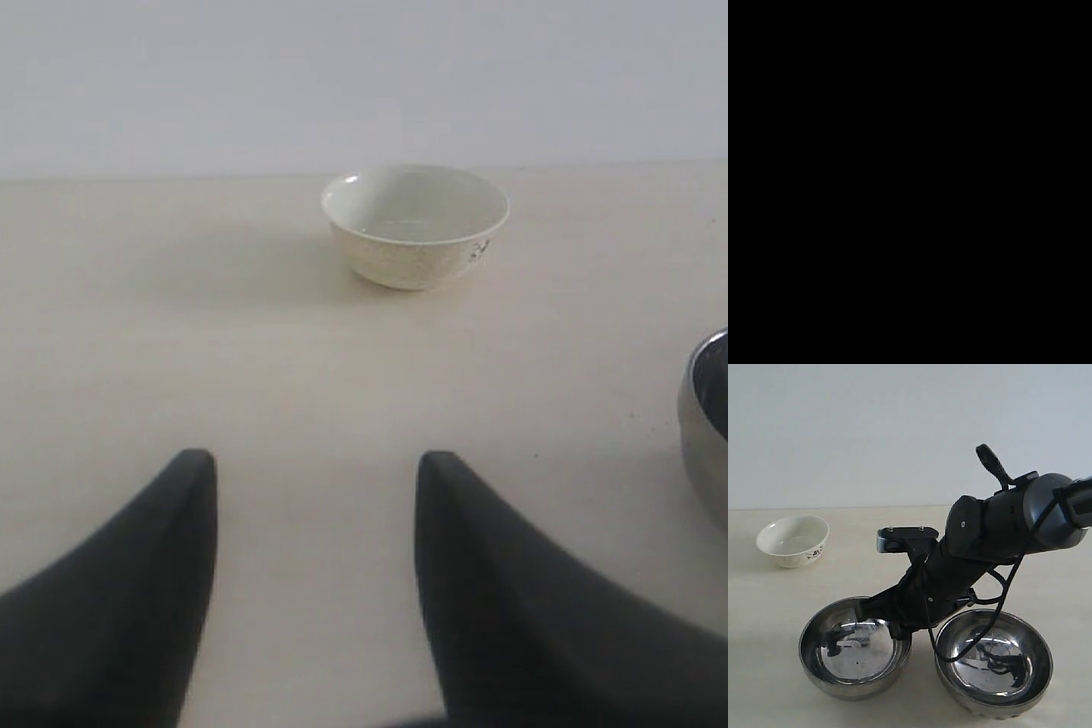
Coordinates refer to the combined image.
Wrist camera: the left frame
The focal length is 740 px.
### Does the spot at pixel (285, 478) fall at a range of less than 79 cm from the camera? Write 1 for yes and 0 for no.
1

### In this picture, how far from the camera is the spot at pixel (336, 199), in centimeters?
About 52.2 cm from the camera.

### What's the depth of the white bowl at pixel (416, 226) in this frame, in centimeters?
Close to 56.3 cm.

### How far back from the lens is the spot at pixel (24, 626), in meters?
Roughly 0.065 m from the viewpoint.

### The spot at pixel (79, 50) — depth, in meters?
The depth is 0.581 m.

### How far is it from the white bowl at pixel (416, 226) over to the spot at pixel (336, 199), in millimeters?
About 73 mm apart.

